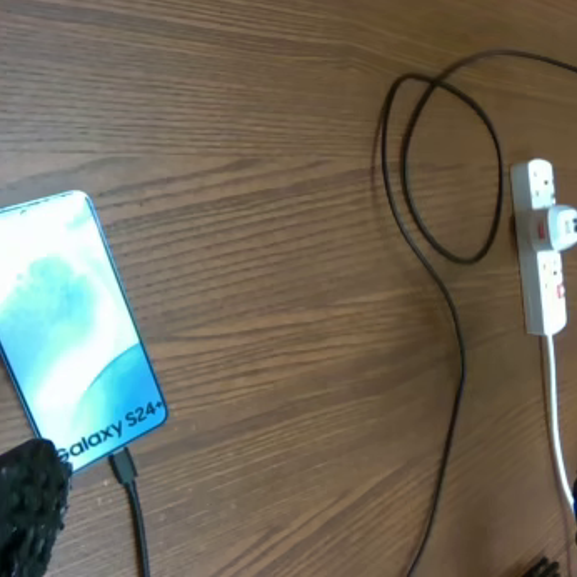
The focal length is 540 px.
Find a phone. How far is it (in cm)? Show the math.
Pixel: (32, 249)
Edge pixels: (15, 206), (115, 450)
Span in pixels = √((115 - 15)² + (450 - 206)²) = 264 px
Real span ≈ 15.6 cm
Depth = focal length · real span / span in pixels = 540 · 15.6 / 264 = 31.9 cm
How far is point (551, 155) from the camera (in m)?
0.701
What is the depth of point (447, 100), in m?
0.564
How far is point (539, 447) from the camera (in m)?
0.669
